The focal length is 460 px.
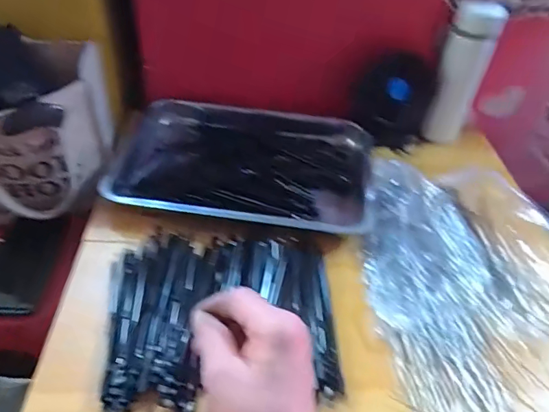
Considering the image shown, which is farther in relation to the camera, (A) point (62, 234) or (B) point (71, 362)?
(A) point (62, 234)

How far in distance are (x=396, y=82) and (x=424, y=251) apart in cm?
26.9

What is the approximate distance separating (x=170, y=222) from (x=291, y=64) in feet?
1.27

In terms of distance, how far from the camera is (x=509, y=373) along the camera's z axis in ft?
1.52

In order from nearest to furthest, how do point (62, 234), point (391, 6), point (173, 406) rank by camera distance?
point (173, 406), point (62, 234), point (391, 6)

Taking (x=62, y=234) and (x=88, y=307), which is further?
(x=62, y=234)

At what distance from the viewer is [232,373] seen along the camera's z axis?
276 millimetres

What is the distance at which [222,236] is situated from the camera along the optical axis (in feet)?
1.82

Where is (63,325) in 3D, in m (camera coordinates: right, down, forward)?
(-0.215, 0.121, 0.461)

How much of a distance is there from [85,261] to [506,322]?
471 mm

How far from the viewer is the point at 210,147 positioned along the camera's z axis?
66.5 cm

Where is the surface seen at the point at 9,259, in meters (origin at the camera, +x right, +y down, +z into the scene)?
(-0.345, 0.070, 0.586)

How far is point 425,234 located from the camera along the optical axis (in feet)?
1.85

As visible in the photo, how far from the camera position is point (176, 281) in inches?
19.55

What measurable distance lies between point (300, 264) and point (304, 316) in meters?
0.07

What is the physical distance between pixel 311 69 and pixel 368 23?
0.396 feet

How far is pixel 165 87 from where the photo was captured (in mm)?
731

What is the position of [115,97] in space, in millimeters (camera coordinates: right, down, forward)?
(-260, -178, 744)

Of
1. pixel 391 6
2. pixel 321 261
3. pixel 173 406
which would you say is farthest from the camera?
pixel 391 6

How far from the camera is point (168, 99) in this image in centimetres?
74.2

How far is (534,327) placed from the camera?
1.658ft

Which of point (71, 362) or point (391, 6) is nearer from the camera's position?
point (71, 362)

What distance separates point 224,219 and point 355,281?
175 millimetres
